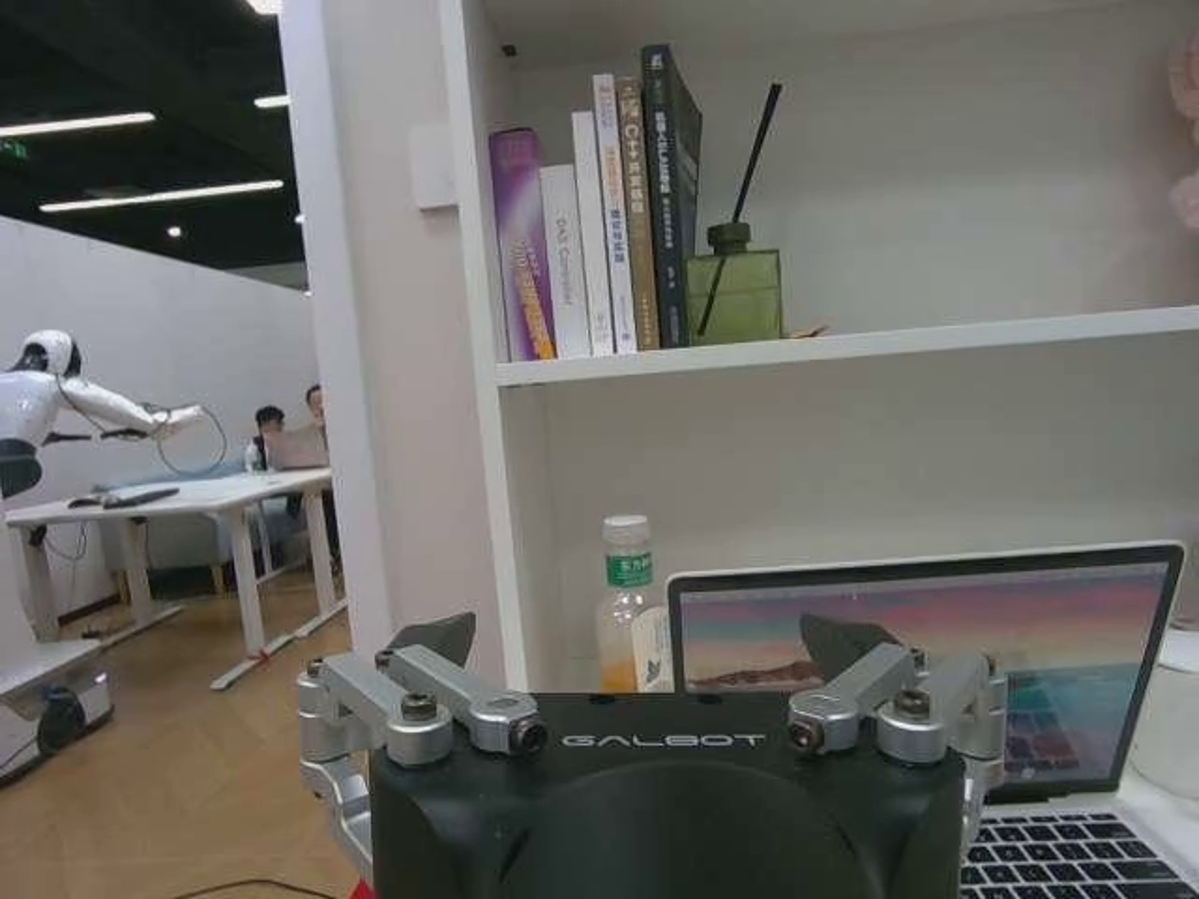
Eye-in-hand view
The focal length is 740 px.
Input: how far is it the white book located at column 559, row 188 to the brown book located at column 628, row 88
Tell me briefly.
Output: Close to 100 millimetres.
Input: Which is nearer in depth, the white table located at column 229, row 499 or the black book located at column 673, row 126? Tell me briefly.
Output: The black book is closest.
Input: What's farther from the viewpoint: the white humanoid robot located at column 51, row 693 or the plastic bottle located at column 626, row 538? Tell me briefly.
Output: I'd go with the white humanoid robot.
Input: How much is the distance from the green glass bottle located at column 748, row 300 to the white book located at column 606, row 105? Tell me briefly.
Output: It's about 216 millimetres.
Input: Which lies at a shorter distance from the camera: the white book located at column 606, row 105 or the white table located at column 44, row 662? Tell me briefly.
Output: The closer one is the white book.
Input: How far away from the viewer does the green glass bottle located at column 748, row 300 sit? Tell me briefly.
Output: Somewhere near 698 millimetres.
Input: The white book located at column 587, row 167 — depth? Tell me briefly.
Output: I'd estimate 633 millimetres.
